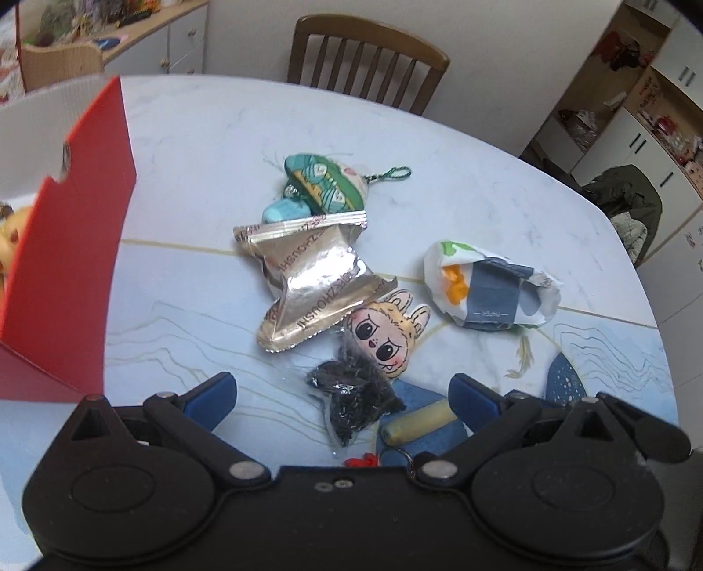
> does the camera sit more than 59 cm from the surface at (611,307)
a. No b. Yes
a
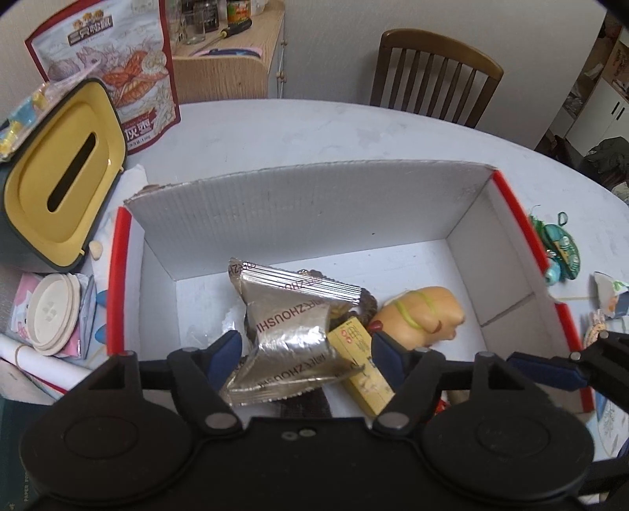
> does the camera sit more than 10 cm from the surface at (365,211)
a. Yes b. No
a
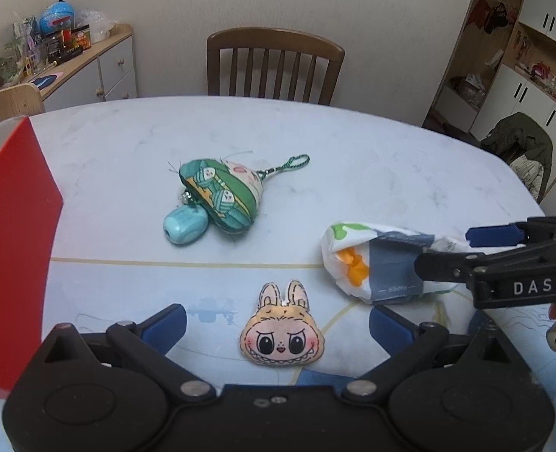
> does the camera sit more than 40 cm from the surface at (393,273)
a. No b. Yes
a
